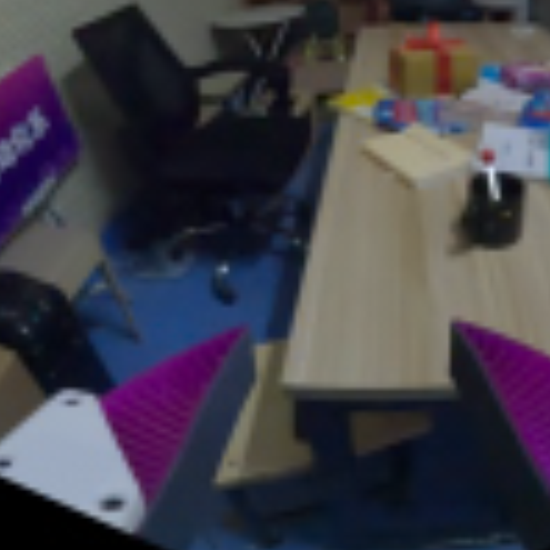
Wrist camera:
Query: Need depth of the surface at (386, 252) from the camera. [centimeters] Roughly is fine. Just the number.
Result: 68
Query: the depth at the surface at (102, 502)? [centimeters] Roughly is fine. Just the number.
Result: 8
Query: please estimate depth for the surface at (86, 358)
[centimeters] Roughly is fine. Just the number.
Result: 115
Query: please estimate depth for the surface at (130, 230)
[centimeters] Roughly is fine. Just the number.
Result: 215
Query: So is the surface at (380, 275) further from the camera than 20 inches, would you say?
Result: yes
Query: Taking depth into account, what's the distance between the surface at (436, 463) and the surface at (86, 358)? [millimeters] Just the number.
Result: 896
